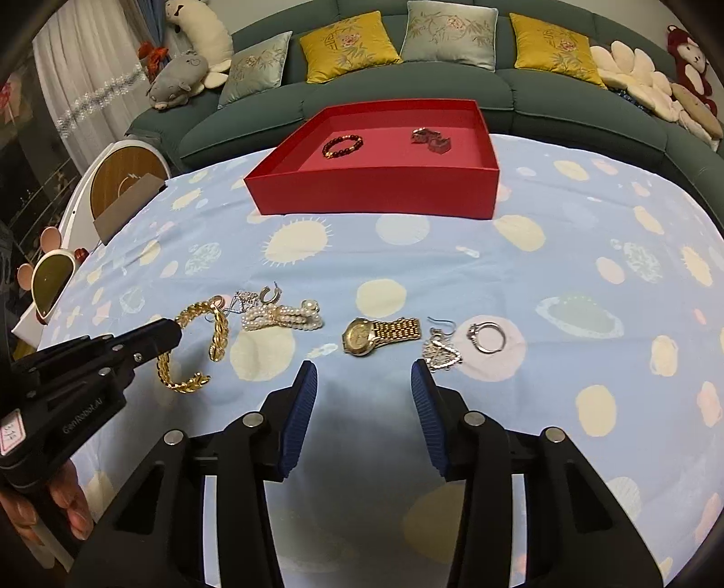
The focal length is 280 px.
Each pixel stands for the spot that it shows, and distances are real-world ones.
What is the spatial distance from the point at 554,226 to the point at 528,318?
10.7 centimetres

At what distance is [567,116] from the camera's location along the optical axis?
55.3cm

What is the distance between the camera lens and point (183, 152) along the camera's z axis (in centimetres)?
99.6

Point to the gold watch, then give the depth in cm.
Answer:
(378, 334), 16.3 cm

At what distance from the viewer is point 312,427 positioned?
0.14 metres

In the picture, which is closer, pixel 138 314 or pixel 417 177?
pixel 417 177

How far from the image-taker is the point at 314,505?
11.6 centimetres

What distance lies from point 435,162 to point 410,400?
26.9 cm

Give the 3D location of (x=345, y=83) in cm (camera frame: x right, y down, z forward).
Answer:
(-6.1, -75.0, 78.9)

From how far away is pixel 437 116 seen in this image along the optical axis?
35.0 cm

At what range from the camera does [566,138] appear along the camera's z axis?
61.6 centimetres

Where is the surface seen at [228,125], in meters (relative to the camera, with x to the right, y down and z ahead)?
(-0.547, -0.692, 0.895)

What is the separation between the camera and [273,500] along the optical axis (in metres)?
0.12

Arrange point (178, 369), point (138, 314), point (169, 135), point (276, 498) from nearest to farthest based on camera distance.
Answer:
point (276, 498)
point (178, 369)
point (138, 314)
point (169, 135)

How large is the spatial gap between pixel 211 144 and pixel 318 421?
4.027ft

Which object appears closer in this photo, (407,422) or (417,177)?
(407,422)

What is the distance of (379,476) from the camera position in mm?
121

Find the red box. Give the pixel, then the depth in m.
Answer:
(376, 190), 0.228 m

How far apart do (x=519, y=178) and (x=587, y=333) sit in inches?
7.45

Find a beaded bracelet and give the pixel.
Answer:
(342,146)
